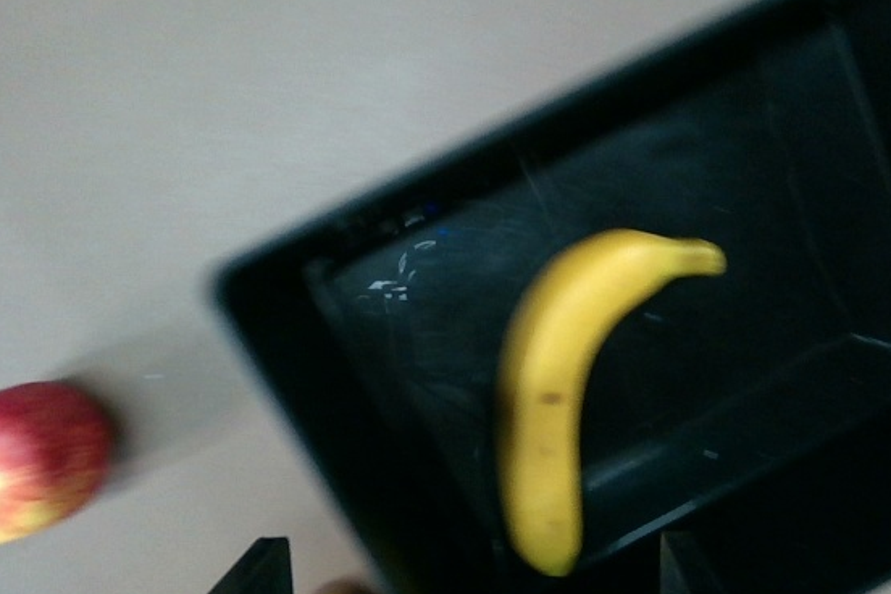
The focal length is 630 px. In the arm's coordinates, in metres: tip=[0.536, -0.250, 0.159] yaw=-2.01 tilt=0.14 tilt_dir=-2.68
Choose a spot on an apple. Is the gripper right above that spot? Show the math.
Apple: at (54, 430)
Spot straight below the gripper: (466, 377)
Error right in the image ≈ -0.173 m
Error up in the image ≈ 0.002 m
Image right, in the arm's axes = (cos(yaw), sin(yaw)) = (cos(-2.01), sin(-2.01)) = (-0.425, -0.905)
Image up, in the arm's axes = (-sin(yaw), cos(yaw)) = (0.905, -0.425)
Move = error right * image right + error up * image up = -0.173 * (-0.425, -0.905) + 0.002 * (0.905, -0.425) = (0.075, 0.156) m
New position = tip + move = (0.536, -0.250) + (0.075, 0.156) = (0.611, -0.094) m
Length of the move = sqrt(0.075^2 + 0.156^2) = 0.173 m
Lined up (within 0.02 m)? 0.173 >= 0.02, so no
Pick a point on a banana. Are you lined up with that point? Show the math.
Banana: at (602, 276)
Spot straight below the gripper: (466, 377)
Error right in the image ≈ 0.065 m
Error up in the image ≈ 0.054 m
Image right, in the arm's axes = (cos(yaw), sin(yaw)) = (cos(-2.01), sin(-2.01)) = (-0.425, -0.905)
Image up, in the arm's axes = (-sin(yaw), cos(yaw)) = (0.905, -0.425)
Move = error right * image right + error up * image up = 0.065 * (-0.425, -0.905) + 0.054 * (0.905, -0.425) = (0.021, -0.082) m
New position = tip + move = (0.536, -0.250) + (0.021, -0.082) = (0.557, -0.332) m
Length of the move = sqrt(0.021^2 + (-0.082)^2) = 0.085 m
Lined up (within 0.02 m)? 0.085 >= 0.02, so no
